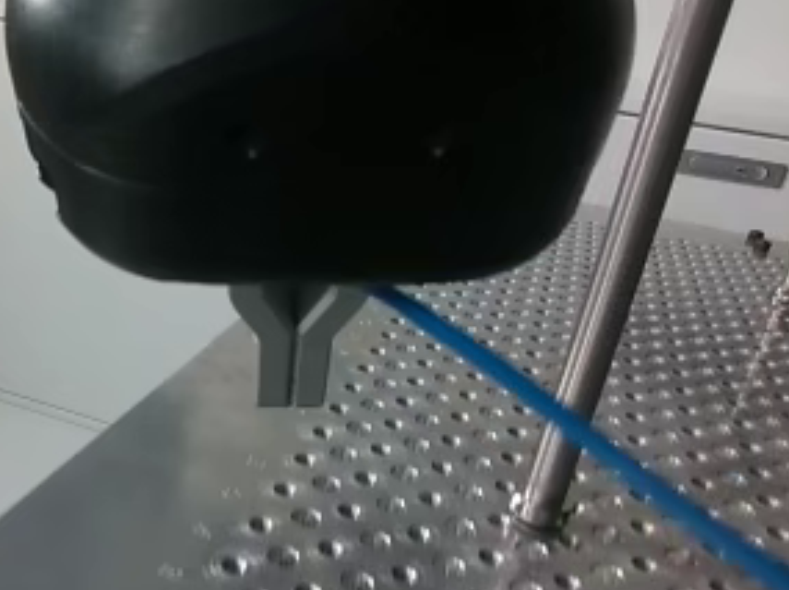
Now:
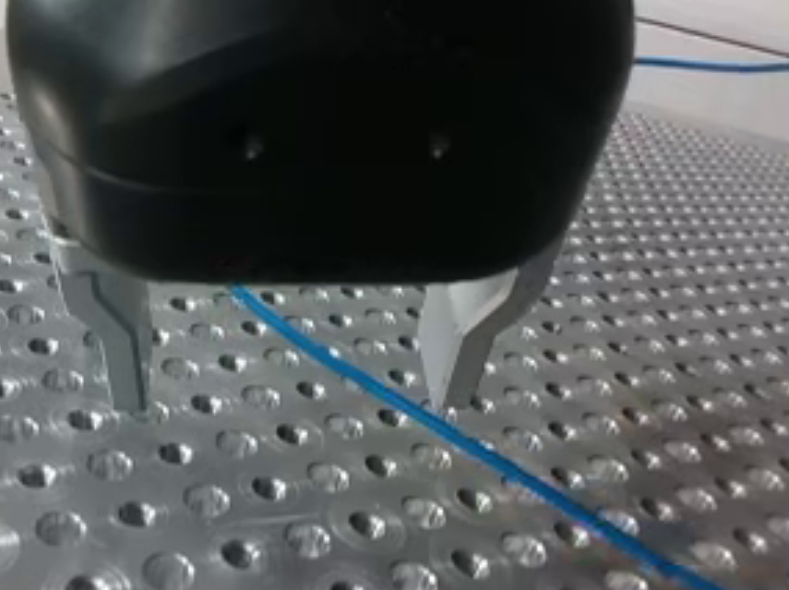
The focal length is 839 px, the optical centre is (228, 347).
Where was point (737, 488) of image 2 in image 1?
out of view
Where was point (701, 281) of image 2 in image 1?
out of view
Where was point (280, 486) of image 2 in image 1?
out of view
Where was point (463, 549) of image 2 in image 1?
out of view
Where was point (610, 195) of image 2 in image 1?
out of view
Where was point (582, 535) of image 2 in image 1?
out of view
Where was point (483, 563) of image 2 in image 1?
out of view
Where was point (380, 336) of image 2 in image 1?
out of view
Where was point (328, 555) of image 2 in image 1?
out of view
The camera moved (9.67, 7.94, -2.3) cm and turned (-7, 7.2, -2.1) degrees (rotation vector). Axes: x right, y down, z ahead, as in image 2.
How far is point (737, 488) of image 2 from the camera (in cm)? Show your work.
In image 1: out of view, so can't triangulate
Depth ≈ 20.2 cm
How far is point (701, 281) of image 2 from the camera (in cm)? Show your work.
In image 1: out of view, so can't triangulate
Depth ≈ 32.5 cm
